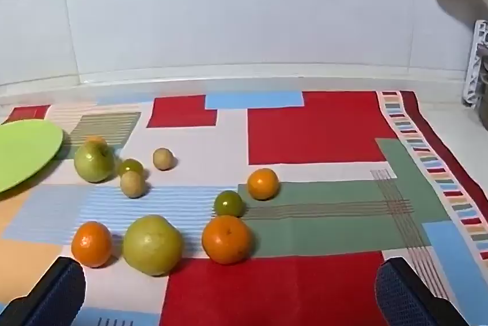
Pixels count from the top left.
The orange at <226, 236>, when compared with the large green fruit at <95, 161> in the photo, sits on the right.
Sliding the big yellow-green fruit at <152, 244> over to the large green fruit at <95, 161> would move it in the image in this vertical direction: up.
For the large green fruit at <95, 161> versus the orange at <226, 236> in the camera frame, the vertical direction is up.
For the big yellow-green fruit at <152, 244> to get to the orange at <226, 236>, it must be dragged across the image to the right.
